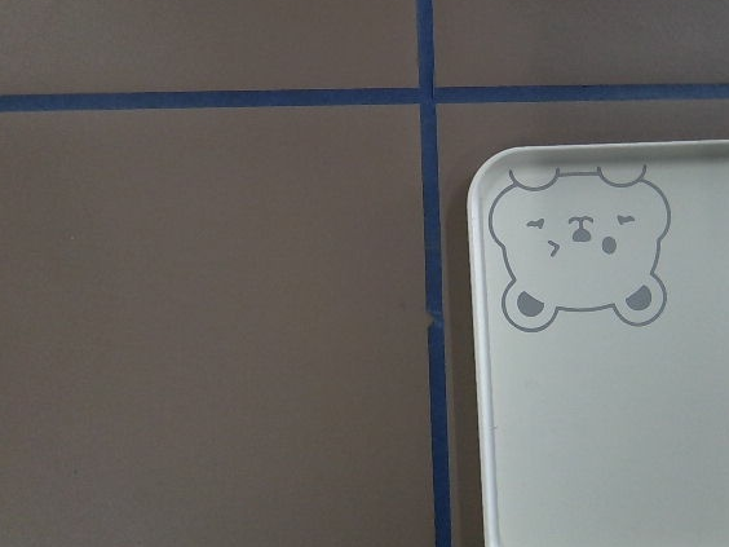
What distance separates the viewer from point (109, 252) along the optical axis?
360mm

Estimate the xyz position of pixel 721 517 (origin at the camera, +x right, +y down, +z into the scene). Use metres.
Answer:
(0.221, 0.151, 0.363)

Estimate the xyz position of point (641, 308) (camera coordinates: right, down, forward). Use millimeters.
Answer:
(170, 21, 364)

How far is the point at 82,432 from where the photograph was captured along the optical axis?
35.8cm

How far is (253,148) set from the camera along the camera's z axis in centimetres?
36.3

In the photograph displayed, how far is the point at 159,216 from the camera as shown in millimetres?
361

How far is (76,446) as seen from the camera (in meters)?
0.36

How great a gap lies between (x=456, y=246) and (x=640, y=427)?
158 millimetres

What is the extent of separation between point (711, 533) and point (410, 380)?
0.21 meters

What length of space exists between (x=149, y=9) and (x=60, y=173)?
11.1 cm

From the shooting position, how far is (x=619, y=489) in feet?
1.19

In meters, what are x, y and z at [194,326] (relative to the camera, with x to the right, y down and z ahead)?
(-0.101, 0.031, 0.360)

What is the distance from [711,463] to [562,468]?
3.70 inches

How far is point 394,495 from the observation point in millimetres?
360

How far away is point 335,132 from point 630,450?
0.26 metres

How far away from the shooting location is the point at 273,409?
36.0 cm

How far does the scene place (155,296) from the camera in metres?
0.36

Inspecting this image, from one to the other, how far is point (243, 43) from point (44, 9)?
0.390 feet
